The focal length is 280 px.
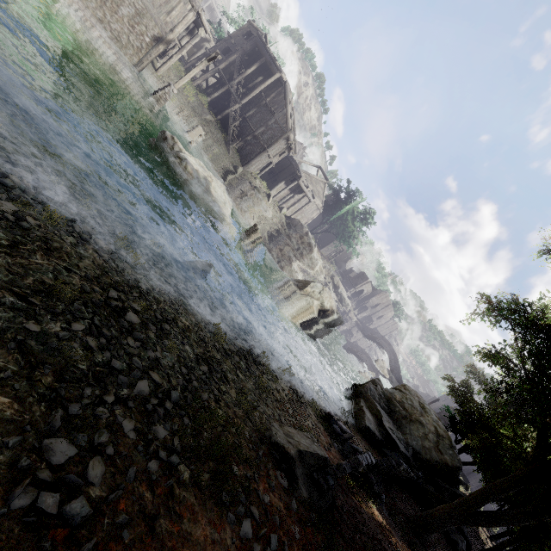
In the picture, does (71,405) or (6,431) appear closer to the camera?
(6,431)

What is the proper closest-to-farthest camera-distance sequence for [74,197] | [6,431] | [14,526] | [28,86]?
[14,526], [6,431], [74,197], [28,86]

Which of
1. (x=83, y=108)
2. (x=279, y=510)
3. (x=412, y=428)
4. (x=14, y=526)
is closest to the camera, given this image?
(x=14, y=526)

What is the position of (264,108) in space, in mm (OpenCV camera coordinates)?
(-1249, -19341, 31984)

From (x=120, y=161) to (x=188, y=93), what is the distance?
67.7ft

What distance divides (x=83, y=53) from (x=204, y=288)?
14.8 m

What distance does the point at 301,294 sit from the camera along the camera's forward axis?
65.0 ft

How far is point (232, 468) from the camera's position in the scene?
12.2 feet

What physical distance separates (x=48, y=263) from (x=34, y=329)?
137 centimetres

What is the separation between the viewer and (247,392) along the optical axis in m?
6.03

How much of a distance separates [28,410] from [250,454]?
2907 millimetres

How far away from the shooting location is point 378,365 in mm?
45500

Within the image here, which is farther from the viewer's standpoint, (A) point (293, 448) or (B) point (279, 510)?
(A) point (293, 448)

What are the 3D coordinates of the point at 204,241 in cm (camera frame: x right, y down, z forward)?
(-351, -168, 1363)

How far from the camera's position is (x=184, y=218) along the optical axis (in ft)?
43.5

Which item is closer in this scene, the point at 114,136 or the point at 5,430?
the point at 5,430

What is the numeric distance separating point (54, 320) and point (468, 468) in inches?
3022

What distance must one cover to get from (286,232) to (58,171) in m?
33.1

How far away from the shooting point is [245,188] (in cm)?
3033

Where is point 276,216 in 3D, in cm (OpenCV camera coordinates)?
(18, -811, 3788)

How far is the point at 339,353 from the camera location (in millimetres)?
28516

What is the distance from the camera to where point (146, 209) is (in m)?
9.91

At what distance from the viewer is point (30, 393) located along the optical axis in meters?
2.44
